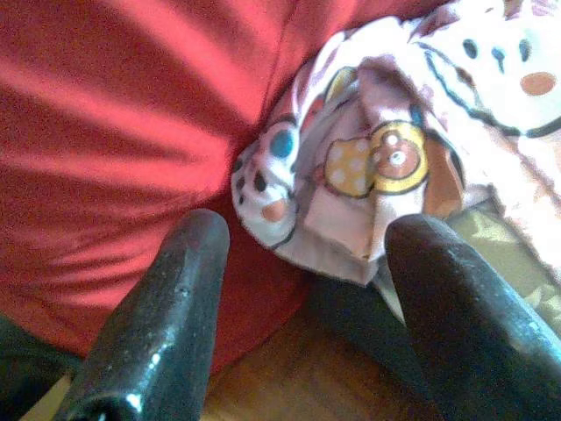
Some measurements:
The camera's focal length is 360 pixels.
Comparing how far the point at (39, 45) and the point at (493, 275) are from the camera, the farther is the point at (39, 45).
The distance from the camera to the point at (383, 175) is 344 millimeters.
The camera sees the point at (196, 242) at a depth of 79 millimeters.
The depth at the point at (236, 366) is 676 millimeters.
From the viewpoint of this photo, the point at (472, 357) is 62 millimeters away.
